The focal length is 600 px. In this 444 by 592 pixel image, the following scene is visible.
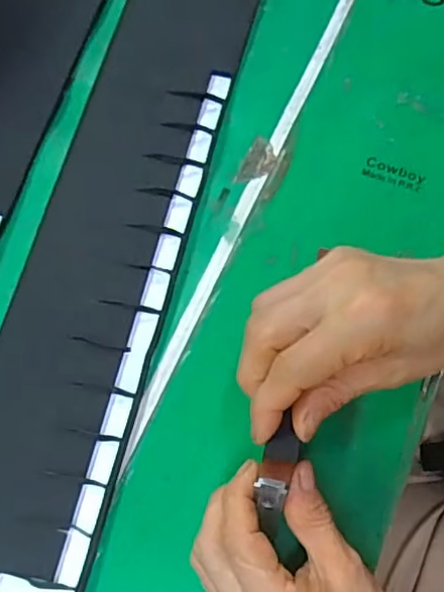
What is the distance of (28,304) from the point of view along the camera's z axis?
38.5cm

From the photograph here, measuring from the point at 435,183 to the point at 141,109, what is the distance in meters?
0.210

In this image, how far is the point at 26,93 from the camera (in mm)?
492

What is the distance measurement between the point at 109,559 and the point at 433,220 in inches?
11.75

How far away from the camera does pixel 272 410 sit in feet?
0.822

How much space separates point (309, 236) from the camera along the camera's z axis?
1.361ft

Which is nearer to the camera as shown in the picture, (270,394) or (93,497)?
(270,394)

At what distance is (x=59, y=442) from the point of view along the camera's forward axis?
33.8 centimetres

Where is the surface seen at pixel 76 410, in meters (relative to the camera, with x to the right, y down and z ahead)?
(-0.085, 0.068, 0.346)

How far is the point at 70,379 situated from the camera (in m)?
0.357

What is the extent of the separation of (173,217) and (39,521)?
0.687 feet

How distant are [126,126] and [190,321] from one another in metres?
0.157

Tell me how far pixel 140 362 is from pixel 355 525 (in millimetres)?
157

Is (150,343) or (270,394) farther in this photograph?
(150,343)

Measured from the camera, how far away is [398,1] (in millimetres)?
512

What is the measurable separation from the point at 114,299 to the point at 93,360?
0.043 m

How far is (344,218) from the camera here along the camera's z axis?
422 mm

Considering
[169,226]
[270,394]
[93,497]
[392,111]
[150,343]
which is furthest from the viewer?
[392,111]

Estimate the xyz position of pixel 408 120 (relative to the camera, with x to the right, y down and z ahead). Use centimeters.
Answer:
(13.2, -12.0, 46.0)

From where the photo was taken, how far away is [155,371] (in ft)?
1.186

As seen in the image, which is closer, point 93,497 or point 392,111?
point 93,497

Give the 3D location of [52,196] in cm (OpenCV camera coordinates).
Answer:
(-11.3, -6.3, 42.7)

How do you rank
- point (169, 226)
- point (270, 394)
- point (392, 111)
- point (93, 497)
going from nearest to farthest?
point (270, 394) < point (93, 497) < point (169, 226) < point (392, 111)
